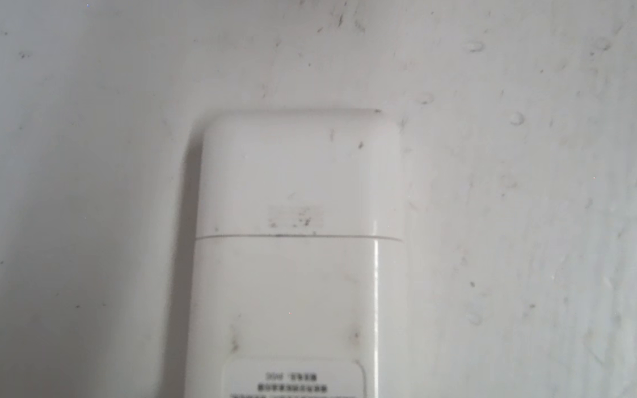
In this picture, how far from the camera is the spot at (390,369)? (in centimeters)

8.6 cm.

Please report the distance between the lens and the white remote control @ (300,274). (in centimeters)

9.2 cm.

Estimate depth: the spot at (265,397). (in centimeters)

8.3 cm.

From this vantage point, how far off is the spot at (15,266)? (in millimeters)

122 mm.

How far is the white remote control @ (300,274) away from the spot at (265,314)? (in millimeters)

12 mm.

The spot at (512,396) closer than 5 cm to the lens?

Nope.

